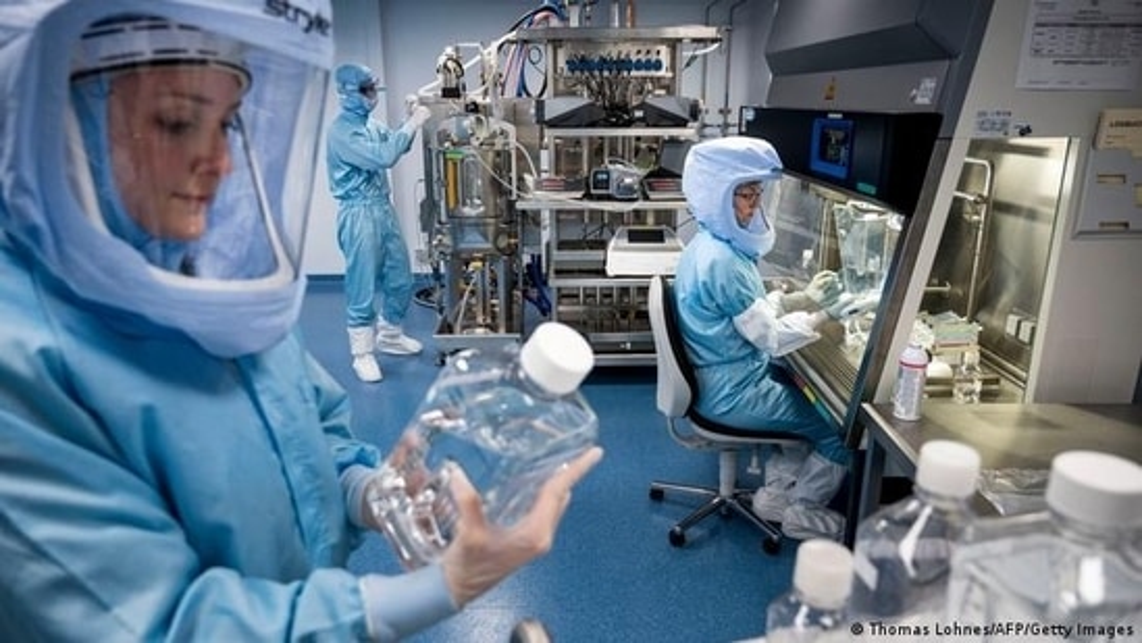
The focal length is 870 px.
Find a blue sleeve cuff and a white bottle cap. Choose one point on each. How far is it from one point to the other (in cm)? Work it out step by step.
Blue sleeve cuff: pixel (406, 602), depth ~ 68.2 cm
White bottle cap: pixel (556, 358), depth ~ 66.5 cm
Difference across the image ~ 22.5 cm
Depth difference = 68.2 - 66.5 = 1.7 cm
Straight-line distance = sqrt(difference across the image**2 + depth difference**2) = sqrt(22.5**2 + 1.7**2) = 22.6 cm
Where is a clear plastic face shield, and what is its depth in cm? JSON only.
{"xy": [194, 150], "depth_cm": 63.9}
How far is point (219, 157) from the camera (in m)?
0.659
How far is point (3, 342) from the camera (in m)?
0.578
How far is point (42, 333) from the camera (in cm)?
59.6
